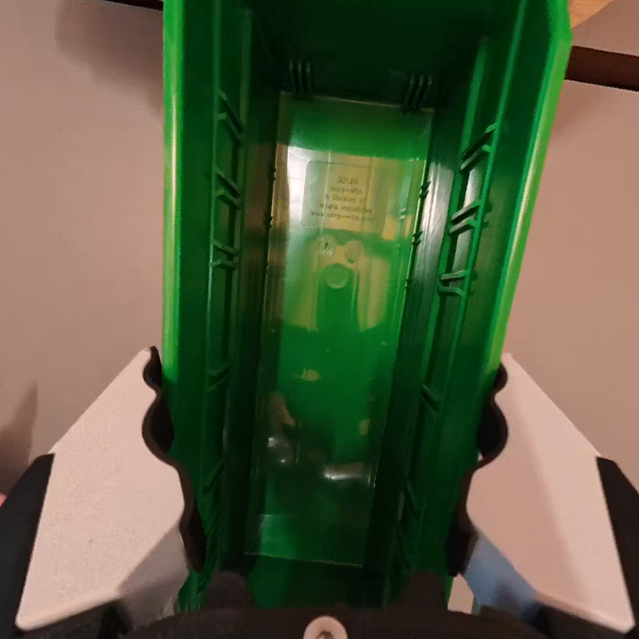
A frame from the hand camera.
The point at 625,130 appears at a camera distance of 294 millimetres.
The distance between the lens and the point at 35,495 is 70 millimetres.
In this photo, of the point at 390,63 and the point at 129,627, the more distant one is the point at 390,63.
